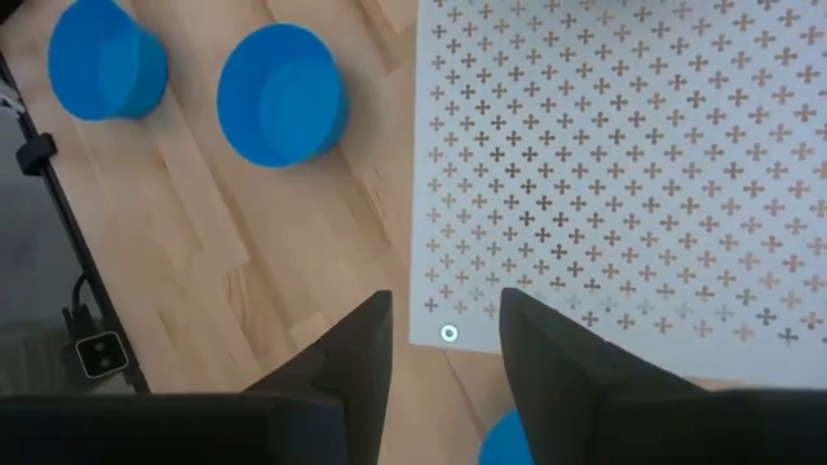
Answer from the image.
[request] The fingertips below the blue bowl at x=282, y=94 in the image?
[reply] Yes.
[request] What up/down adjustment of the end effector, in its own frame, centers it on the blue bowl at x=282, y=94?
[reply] Go 4.2 centimetres up.
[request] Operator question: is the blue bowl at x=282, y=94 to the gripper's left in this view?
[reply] Yes
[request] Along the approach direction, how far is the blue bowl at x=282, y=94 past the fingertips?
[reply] Around 31.7 centimetres forward.
